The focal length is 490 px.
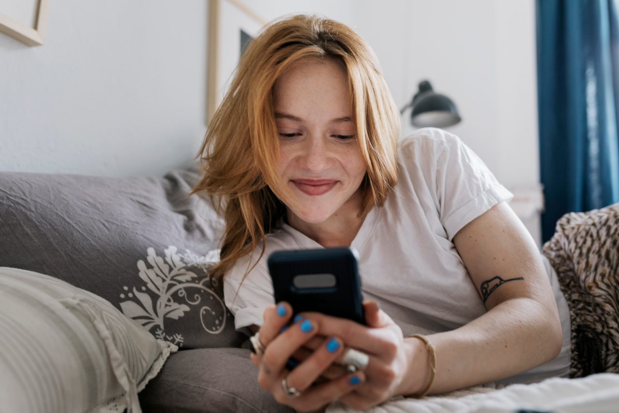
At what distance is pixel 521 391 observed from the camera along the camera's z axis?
1.70 feet

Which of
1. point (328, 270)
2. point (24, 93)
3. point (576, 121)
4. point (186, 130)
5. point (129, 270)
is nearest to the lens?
point (328, 270)

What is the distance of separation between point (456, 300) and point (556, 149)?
1.77m

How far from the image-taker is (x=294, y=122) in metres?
0.91

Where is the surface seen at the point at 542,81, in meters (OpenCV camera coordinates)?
(1.15, -0.61, 2.41)

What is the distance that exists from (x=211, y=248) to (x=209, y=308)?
241mm

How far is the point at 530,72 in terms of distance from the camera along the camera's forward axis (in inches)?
104

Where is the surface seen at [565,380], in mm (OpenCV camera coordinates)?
(272, 185, 522)

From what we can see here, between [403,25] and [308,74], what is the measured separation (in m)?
2.37

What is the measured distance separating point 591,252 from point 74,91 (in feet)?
4.00

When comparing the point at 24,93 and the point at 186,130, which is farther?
the point at 186,130

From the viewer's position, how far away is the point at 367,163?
0.91 m

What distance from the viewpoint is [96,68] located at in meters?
1.25

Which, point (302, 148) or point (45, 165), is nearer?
point (302, 148)

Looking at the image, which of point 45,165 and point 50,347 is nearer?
point 50,347

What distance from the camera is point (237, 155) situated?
0.97 meters

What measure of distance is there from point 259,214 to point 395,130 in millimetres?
344

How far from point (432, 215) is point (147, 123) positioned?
0.89 metres

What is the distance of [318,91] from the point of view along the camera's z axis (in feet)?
2.94

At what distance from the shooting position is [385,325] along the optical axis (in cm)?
61

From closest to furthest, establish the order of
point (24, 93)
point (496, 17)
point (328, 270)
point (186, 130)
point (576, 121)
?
point (328, 270) < point (24, 93) < point (186, 130) < point (576, 121) < point (496, 17)

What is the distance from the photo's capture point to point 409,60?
301 centimetres

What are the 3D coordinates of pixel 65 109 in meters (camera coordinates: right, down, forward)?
(-0.58, -0.23, 1.17)
